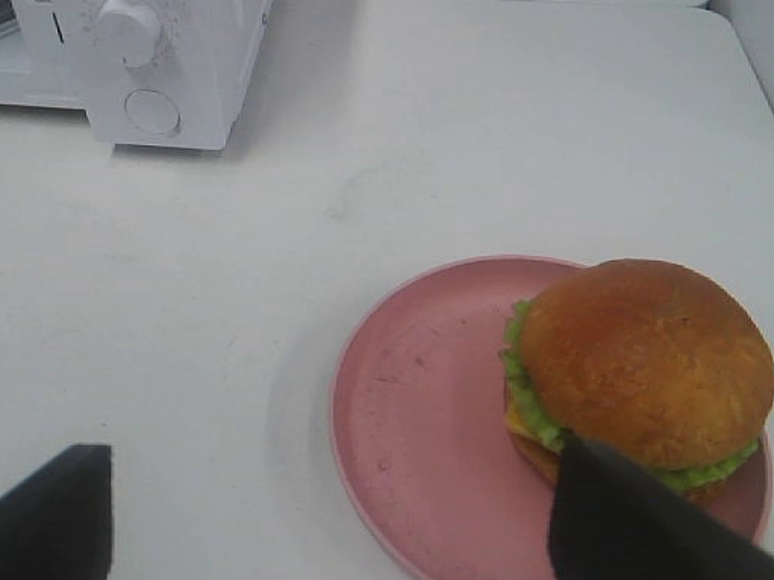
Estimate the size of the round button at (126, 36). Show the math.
True size ≈ 3.7 cm
Opposite edges: (115, 60), (143, 3)
Apparent size = √((143 − 115)² + (60 − 3)²) = 64 px
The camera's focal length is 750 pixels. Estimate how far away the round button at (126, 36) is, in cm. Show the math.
Distance = focal length × true size ÷ apparent size = 750 × 3.7 ÷ 64 = 43.4 cm
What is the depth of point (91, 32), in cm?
45.9
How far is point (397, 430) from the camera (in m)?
0.391
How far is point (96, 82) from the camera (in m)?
0.487
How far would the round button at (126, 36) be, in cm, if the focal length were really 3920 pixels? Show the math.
Distance = focal length × true size ÷ apparent size = 3920 × 3.7 ÷ 64 = 226.6 cm
